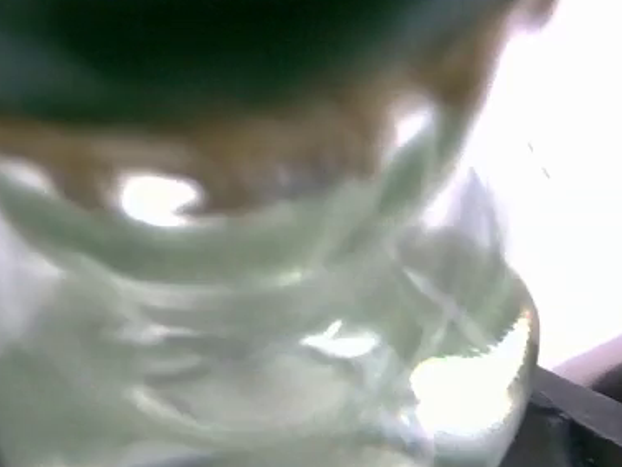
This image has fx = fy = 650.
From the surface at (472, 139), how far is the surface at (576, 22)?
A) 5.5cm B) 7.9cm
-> B
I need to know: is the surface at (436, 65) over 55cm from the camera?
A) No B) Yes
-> A
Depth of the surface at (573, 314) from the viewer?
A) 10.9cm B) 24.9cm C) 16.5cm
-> B
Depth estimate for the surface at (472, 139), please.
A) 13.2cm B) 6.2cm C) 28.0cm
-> C
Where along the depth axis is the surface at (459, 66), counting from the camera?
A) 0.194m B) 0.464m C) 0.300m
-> C
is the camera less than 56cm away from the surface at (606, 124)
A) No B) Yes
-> B
